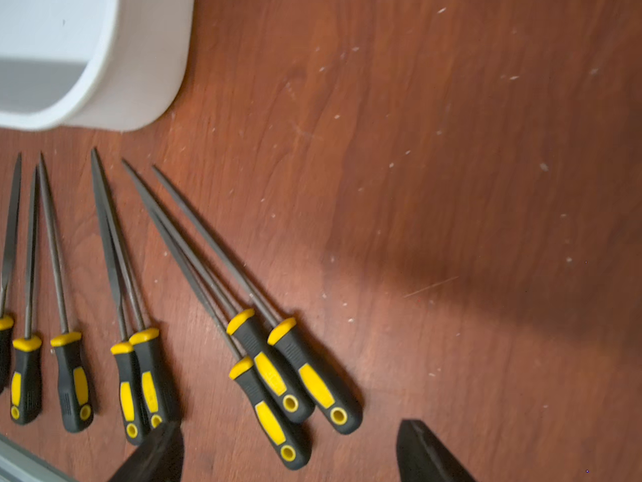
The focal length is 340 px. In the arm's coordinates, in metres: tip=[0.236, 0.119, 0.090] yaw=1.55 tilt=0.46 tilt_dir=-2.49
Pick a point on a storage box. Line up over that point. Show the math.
Storage box: at (150, 59)
Where the gripper would land: (345, 339)
Gap right in the image ≈ -0.086 m
Gap up in the image ≈ 0.124 m
Image right, in the arm's axes = (cos(yaw), sin(yaw)) = (cos(1.55), sin(1.55)) = (0.021, 1.000)
Image up, in the arm's axes = (-sin(yaw), cos(yaw)) = (-1.000, 0.021)
Move = gap right × image right + gap up × image up = -0.086 × (0.021, 1.000) + 0.124 × (-1.000, 0.021) = (-0.126, -0.083) m
New position = tip + move = (0.236, 0.119) + (-0.126, -0.083) = (0.110, 0.036) m
Length of the move = √((-0.126)² + (-0.083)²) = 0.151 m
Lined up to begin with (within 0.02 m)? 0.151 ≥ 0.02, so no
